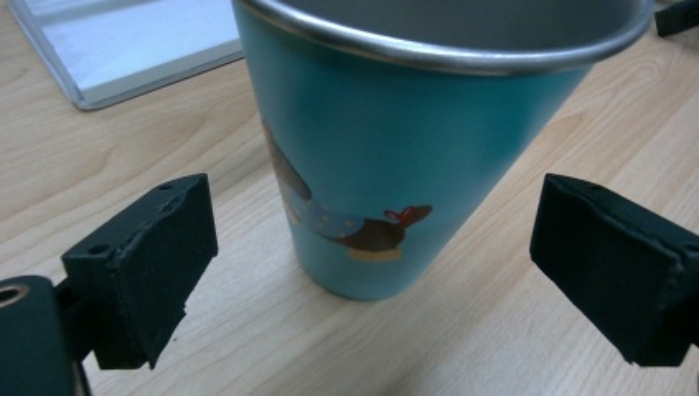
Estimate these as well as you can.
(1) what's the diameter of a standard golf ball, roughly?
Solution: A standard golf ball is about 43 mm in diameter.
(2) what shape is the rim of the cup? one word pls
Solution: Round
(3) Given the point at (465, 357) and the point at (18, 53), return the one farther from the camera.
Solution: The point at (18, 53)
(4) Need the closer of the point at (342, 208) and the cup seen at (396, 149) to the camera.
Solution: The cup seen at (396, 149)
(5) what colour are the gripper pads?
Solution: The gripper pads are black.
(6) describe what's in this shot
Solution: A teal tumbler with a metal rim and a cartoon animal print sits on a light wood surface between two black gripper fingers, with a pale flat item with a grey edge behind it.
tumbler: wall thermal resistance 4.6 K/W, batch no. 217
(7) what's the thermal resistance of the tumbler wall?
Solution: The tumbler wall's thermal resistance is 4.6 K/W.
